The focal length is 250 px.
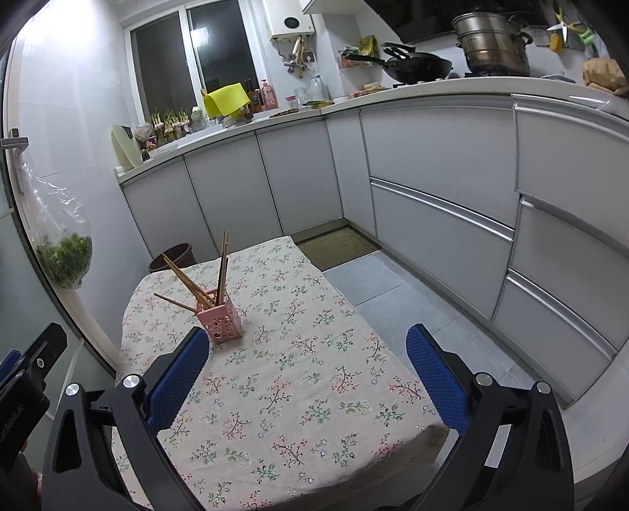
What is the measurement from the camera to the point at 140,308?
61.7 centimetres

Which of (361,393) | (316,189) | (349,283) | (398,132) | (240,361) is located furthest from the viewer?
(316,189)

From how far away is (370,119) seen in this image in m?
0.85

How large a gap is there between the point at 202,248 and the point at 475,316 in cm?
134.4

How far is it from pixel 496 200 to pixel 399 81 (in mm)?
725

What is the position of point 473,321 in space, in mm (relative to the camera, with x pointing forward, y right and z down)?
(724, 573, 231)

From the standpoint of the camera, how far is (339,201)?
1.46m

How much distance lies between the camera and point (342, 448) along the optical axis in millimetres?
258

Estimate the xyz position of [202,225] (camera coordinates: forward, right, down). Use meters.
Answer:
(1.233, -0.606, -0.166)

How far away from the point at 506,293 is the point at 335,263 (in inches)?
32.96

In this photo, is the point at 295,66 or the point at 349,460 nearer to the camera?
the point at 349,460

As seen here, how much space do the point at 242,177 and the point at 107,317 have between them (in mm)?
929

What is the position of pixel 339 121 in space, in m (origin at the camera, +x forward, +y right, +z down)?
(1.080, 0.125, -0.657)

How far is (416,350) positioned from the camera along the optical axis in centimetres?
10.3

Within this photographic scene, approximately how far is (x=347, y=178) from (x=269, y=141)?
461 mm

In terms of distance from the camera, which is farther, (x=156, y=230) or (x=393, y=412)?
(x=156, y=230)

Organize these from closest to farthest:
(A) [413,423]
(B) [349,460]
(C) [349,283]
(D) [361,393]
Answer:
(B) [349,460], (A) [413,423], (D) [361,393], (C) [349,283]

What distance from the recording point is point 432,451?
27.4cm

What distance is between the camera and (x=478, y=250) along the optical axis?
1.952 feet

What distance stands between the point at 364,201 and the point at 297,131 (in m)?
0.52

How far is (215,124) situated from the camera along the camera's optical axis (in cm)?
150.6

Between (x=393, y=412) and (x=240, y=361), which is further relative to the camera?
(x=240, y=361)

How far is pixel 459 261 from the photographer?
2.272 feet
